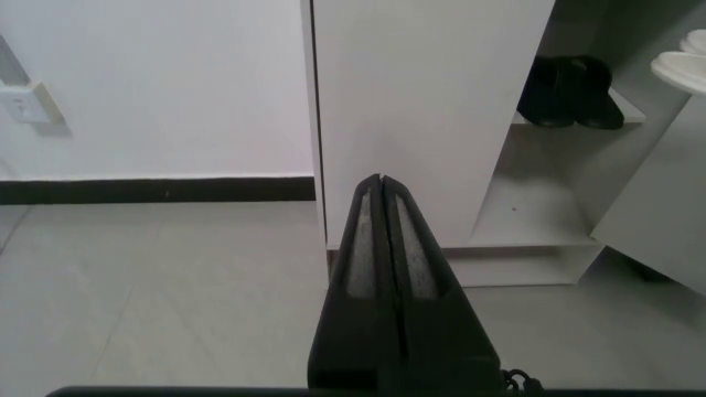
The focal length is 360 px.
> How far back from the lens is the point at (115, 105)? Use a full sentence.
The camera is separated from the point at (115, 105) by 81.1 centimetres.
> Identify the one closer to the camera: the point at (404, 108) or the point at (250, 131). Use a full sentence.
Depth-wise, of the point at (404, 108) and the point at (250, 131), the nearer is the point at (404, 108).
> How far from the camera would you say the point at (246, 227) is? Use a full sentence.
The depth of the point at (246, 227) is 94.1 centimetres.
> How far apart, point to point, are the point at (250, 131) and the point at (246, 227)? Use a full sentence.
The straight-line distance between the point at (250, 131) and the point at (246, 227) is 24.9 centimetres.
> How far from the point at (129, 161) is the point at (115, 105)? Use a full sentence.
From the point at (115, 105) to the point at (129, 161) it is 15.7 centimetres.
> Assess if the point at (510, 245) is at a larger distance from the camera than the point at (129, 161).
no
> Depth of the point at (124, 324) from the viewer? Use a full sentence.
The estimated depth of the point at (124, 324) from the camera is 76.0 centimetres.
